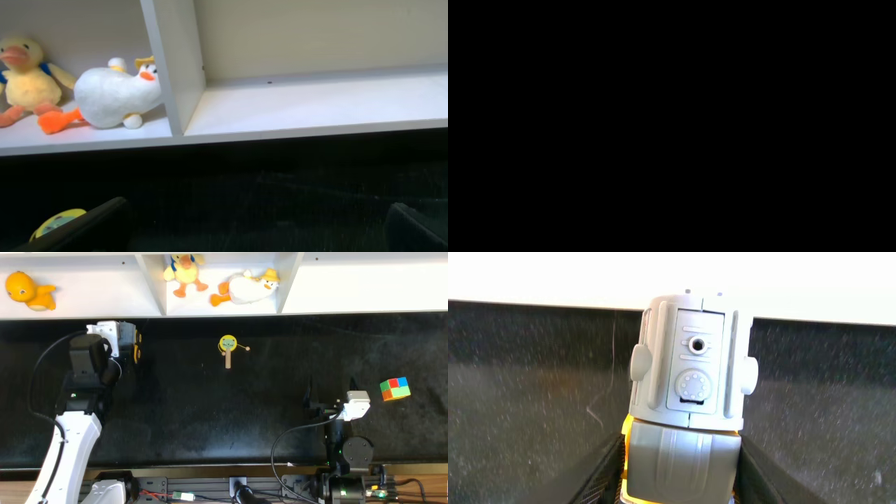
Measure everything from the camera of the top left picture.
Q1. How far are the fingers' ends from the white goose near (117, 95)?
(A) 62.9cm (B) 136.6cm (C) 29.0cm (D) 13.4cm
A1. C

